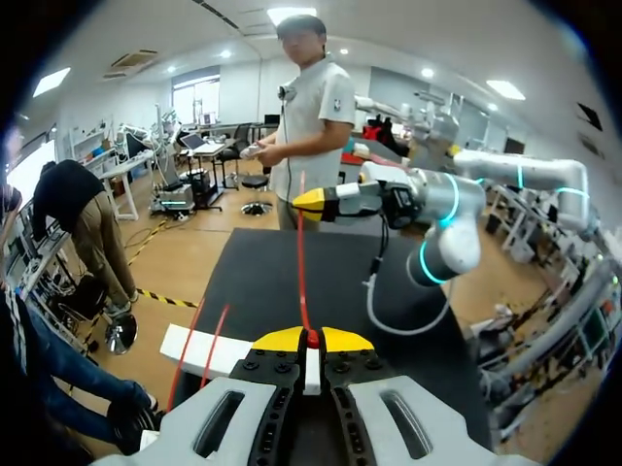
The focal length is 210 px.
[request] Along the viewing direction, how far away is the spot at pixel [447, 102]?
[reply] I'd say 3.27 m.
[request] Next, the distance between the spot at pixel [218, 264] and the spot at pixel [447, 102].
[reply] roughly 5.45 m
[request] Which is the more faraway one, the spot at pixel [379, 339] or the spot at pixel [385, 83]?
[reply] The farther one is the spot at pixel [385, 83].
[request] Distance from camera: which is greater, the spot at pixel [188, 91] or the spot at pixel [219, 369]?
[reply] That's the spot at pixel [188, 91].
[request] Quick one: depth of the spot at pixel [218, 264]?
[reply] That's 0.56 m.
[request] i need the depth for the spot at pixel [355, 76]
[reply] 3.32 m from the camera.
